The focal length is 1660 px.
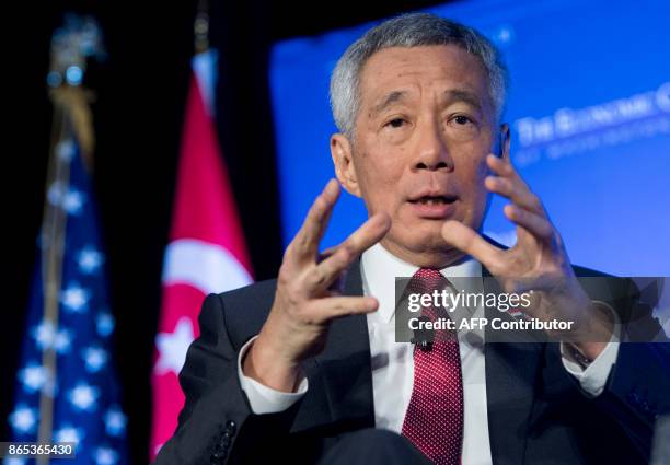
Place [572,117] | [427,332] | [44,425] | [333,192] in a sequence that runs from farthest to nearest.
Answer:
[44,425] > [572,117] > [427,332] > [333,192]

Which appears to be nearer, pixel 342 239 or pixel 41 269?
pixel 342 239

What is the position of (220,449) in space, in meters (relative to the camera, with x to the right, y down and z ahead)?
(-0.17, 0.33, 2.53)

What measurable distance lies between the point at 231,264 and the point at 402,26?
8.64ft

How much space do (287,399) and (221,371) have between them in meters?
0.47

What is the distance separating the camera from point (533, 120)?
4.84m

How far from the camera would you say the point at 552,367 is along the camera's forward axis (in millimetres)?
2941

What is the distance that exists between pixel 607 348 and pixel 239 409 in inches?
21.9

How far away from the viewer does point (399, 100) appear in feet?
10.5

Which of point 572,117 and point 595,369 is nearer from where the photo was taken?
point 595,369

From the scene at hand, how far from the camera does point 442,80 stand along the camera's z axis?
3.20 meters

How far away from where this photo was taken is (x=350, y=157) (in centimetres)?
353

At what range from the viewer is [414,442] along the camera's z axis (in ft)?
9.03

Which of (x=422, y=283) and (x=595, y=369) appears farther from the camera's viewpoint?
(x=422, y=283)

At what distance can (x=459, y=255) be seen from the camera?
128 inches

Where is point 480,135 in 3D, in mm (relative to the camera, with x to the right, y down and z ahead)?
(278, -187, 3191)

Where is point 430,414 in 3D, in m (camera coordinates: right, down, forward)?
(0.16, 0.31, 2.81)

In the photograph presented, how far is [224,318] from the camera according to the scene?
3.18 meters

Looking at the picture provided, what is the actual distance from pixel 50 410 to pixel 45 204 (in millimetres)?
925

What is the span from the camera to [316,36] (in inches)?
237

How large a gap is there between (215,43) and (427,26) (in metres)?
3.11

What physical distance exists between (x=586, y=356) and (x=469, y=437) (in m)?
0.43

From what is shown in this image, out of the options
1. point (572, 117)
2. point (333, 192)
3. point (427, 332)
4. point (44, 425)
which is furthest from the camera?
point (44, 425)
